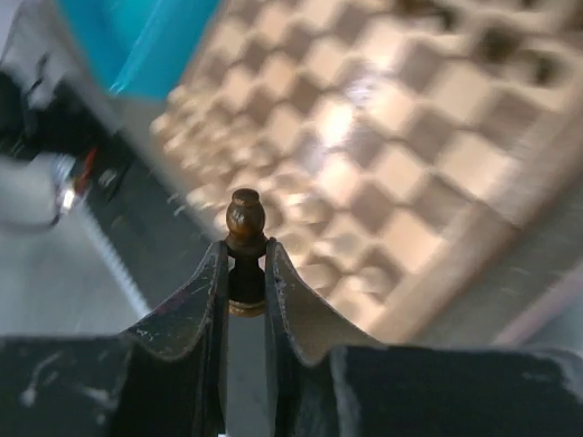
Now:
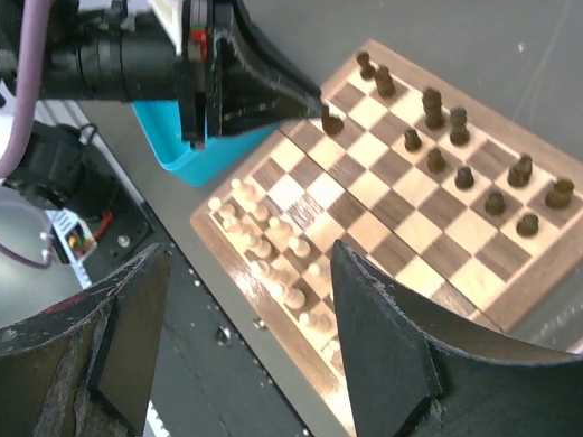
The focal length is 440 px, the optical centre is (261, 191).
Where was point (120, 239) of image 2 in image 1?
[107, 172]
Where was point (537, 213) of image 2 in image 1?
[562, 43]
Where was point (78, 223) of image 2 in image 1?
[74, 164]
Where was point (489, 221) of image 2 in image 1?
[488, 72]
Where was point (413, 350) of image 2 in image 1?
on the gripper
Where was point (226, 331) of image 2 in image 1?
hidden
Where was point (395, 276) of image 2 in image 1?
[369, 173]
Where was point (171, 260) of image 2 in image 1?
[155, 188]
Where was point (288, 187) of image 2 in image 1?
[239, 81]
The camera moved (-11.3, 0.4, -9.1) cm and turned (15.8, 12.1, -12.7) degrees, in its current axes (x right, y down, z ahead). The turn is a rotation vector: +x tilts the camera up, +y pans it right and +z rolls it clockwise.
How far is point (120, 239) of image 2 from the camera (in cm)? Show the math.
Match in image 1: (107, 172)
Lens distortion: small
Without the rotation = (107, 172) rotated by (-15.8, -12.1, 12.7) degrees = (-16, 250)
Disparity in x = -16 - 120 = -136 px
Pixels from centre = -16 - 261 = -277 px
Depth = (focal length * move right - pixels from centre * move ahead) / disparity = (440 * (-11.3) - (-277) * (-9.1)) / (-136) = (-4972 - 2520.7) / (-136) = -7492.7 / (-136) = 55.1 cm
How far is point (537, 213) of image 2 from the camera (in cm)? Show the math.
Match in image 1: (562, 43)
Lens distortion: small
Without the rotation = (562, 43) rotated by (-15.8, -12.1, 12.7) degrees = (443, 228)
Disparity in x = 443 - 537 = -94 px
Pixels from centre = 443 - 261 = 182 px
Depth = (focal length * move right - pixels from centre * move ahead) / disparity = (440 * (-11.3) - 182 * (-9.1)) / (-94) = (-4972 - (-1656.2)) / (-94) = -3315.8 / (-94) = 35.3 cm
